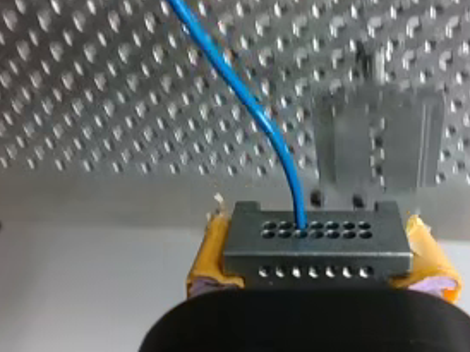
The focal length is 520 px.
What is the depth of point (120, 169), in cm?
40.5
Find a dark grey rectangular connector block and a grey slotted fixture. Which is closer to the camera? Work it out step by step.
Dark grey rectangular connector block: pixel (350, 251), depth: about 11.6 cm
Grey slotted fixture: pixel (98, 127), depth: about 37.8 cm
Comparison: 11.6 < 37.8
Closer to the camera: dark grey rectangular connector block
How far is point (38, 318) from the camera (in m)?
0.532
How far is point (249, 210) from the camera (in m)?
0.135
